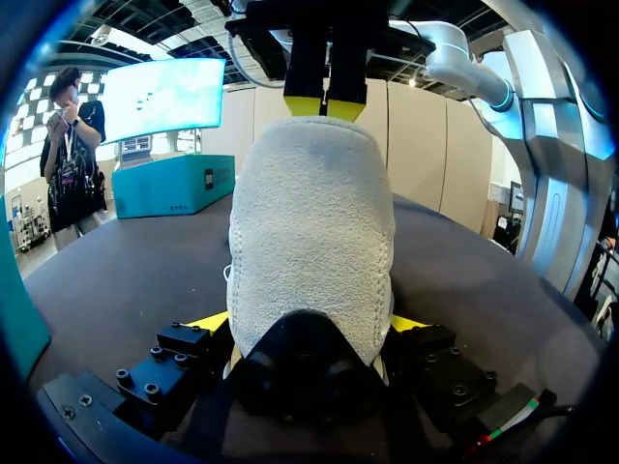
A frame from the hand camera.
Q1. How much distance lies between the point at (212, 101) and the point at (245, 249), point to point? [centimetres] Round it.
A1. Somewhere around 173 cm.

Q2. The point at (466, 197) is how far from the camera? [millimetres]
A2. About 2080 mm.

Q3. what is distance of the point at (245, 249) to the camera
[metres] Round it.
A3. The point at (245, 249) sits about 0.07 m away.

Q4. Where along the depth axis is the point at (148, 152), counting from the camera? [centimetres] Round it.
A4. The point at (148, 152) sits about 225 cm away.

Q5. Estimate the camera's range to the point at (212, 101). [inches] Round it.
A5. Somewhere near 48 in.

